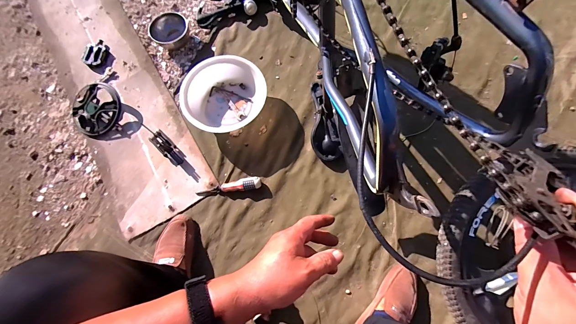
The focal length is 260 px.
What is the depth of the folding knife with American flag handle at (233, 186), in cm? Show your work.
Edge pixels: (196, 192), (261, 182)
Actual size ~ 19.1 cm
Size in the image = sqrt((261 - 196)**2 + (192 - 182)**2) = 66 px
Distance = focal length * actual size / size in the image = 260 * 19.1 / 66 = 75.2 cm
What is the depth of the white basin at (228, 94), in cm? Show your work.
Edge pixels: (178, 94), (267, 94)
Actual size ~ 27.3 cm
Size in the image = 267 - 178 = 89 px
Distance = focal length * actual size / size in the image = 260 * 27.3 / 89 = 79.8 cm
